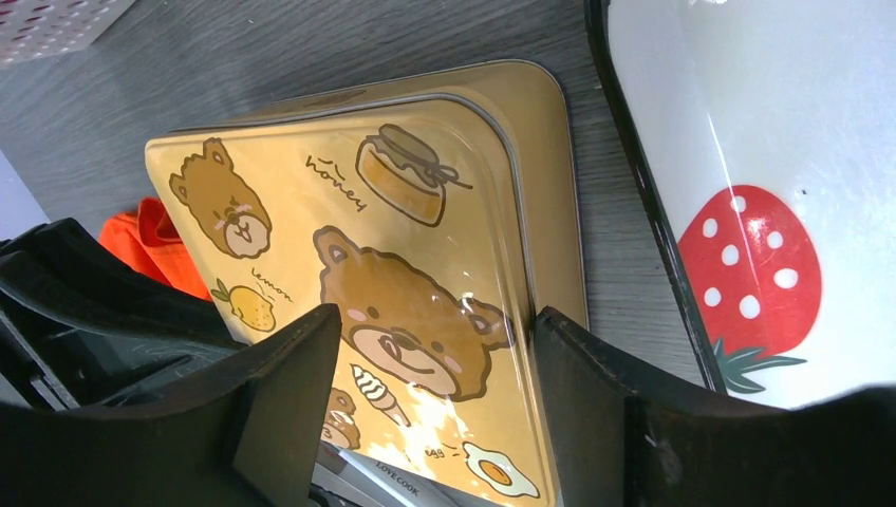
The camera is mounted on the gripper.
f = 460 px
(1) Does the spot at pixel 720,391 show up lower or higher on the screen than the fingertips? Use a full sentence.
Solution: The spot at pixel 720,391 is lower in the image.
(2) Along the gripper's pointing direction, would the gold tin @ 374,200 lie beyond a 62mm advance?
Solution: No.
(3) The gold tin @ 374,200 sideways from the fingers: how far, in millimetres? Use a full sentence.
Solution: To be in line with the gold tin @ 374,200, the fingertips should slide 18mm to the left.
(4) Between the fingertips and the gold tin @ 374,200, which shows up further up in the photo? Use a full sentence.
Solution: The gold tin @ 374,200 is further up in the photo.
